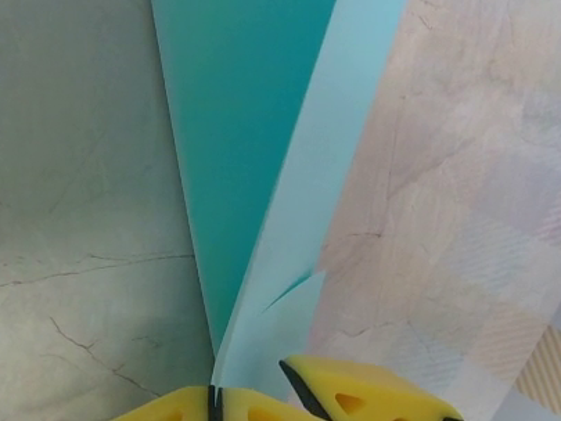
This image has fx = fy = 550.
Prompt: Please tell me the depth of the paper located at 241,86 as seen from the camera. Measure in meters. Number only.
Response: 0.130

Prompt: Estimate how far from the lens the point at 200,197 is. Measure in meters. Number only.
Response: 0.136

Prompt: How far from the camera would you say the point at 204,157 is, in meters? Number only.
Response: 0.131

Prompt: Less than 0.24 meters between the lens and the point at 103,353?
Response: yep

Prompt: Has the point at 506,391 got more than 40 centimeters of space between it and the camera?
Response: yep

